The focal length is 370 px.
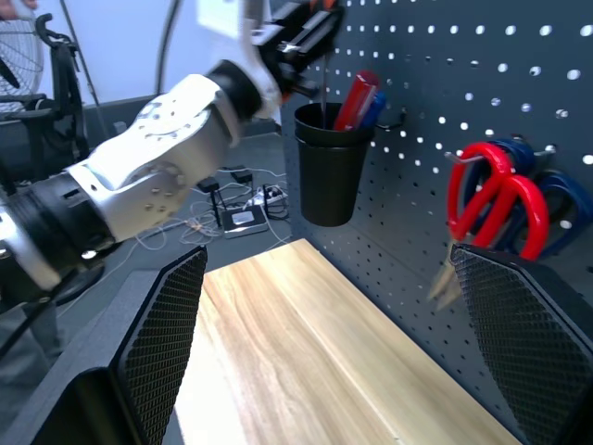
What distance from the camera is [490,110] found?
272 mm

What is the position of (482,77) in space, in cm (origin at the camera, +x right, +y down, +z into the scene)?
(14.2, -10.8, 27.0)

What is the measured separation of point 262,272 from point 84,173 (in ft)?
1.346

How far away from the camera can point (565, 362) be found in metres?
0.063

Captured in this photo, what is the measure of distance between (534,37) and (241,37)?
0.186 meters

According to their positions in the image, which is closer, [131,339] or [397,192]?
[131,339]

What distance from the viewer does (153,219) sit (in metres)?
0.241

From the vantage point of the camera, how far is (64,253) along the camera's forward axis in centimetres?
21.9

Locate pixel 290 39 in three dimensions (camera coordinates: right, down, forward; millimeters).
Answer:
(-1, -145, 287)

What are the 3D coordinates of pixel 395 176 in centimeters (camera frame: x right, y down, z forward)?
(11.2, -5.0, 39.8)

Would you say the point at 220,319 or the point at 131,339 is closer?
the point at 131,339

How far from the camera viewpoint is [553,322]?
66 millimetres

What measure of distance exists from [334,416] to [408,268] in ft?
0.603

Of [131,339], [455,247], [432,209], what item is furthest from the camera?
[432,209]

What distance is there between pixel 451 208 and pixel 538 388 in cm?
21.8

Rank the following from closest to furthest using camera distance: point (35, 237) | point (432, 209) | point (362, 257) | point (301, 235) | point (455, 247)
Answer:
1. point (455, 247)
2. point (35, 237)
3. point (432, 209)
4. point (362, 257)
5. point (301, 235)

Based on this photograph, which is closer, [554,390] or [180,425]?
[554,390]

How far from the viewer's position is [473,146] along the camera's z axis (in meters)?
0.231

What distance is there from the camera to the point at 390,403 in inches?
15.46

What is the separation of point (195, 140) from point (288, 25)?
0.131m

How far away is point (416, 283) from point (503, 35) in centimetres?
26.7

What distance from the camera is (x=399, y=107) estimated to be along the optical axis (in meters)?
0.358

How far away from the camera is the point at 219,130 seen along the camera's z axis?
250mm
